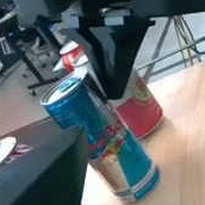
### How much farther than pixel (104,0) is pixel (29,103) from the camera?
(A) 4126 mm
(B) 1251 mm
(C) 2272 mm
A

### For this image, determine the depth of the tall blue can located at (101,138).
(A) 350 mm
(B) 39 mm
(C) 81 mm
(D) 169 mm
A

### Give me the range from the camera to pixel (191,100).
(A) 1037 mm
(B) 487 mm
(C) 2211 mm
B

### What's the z-distance of pixel (105,1) from the camera?
(A) 156 mm
(B) 324 mm
B

### Answer this for the image: pixel (109,94) closer to the camera than pixel (6,170)?
(A) No
(B) Yes
A

### Estimate how far from the lens pixel (31,199) is.
(A) 30 mm
(B) 47 mm
(C) 74 mm
C

### Estimate the true distance between pixel (109,94) and the tall blue can located at (101,138).
(A) 42 mm
(B) 92 mm
(C) 19 mm
A

